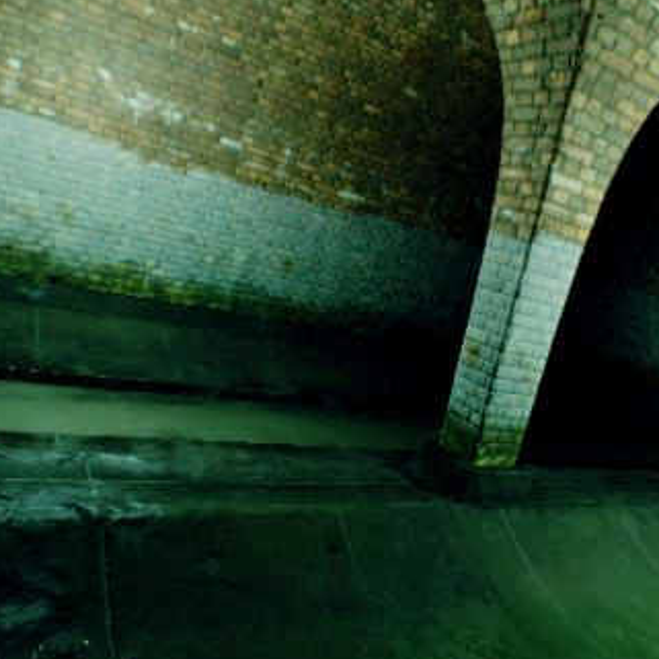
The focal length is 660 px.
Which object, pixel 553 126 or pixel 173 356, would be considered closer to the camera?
pixel 553 126

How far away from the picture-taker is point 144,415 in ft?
20.8

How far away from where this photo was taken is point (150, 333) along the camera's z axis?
8086 millimetres

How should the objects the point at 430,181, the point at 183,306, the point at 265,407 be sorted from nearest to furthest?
the point at 265,407
the point at 183,306
the point at 430,181

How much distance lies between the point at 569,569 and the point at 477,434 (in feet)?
3.66

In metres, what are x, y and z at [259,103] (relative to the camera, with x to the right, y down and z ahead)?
(-0.71, -2.58, 8.25)

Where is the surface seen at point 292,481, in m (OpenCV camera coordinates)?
(-0.20, 0.97, 4.15)

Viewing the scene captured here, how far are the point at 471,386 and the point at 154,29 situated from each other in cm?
536

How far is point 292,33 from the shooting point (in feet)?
25.8

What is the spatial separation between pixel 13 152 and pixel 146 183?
125 centimetres

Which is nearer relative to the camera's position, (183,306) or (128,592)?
(128,592)

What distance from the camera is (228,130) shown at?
8245 millimetres

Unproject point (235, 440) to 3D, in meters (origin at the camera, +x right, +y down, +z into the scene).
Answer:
(-0.80, 1.03, 6.15)

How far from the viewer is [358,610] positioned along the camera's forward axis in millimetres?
3301

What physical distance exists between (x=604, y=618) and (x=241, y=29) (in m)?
6.91

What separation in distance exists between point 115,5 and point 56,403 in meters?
4.03

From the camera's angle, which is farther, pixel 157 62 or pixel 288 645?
pixel 157 62

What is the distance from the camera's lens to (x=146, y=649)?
280 centimetres

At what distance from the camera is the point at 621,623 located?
146 inches

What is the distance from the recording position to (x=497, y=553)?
401cm

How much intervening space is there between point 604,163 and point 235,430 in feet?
13.3

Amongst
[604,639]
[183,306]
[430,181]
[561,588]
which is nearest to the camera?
[604,639]

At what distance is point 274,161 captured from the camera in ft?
28.0
